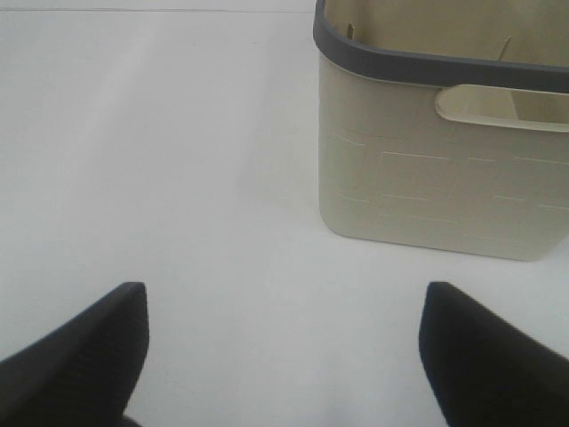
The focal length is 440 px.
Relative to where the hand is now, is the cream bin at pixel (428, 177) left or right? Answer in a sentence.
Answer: Relative to the gripper, the cream bin at pixel (428, 177) is on the right.
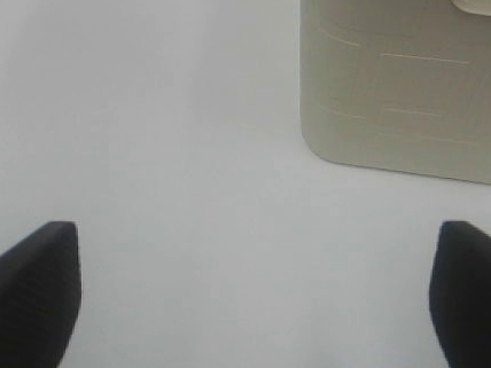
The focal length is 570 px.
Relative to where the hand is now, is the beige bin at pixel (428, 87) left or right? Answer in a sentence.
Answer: Relative to the gripper, the beige bin at pixel (428, 87) is on the right.
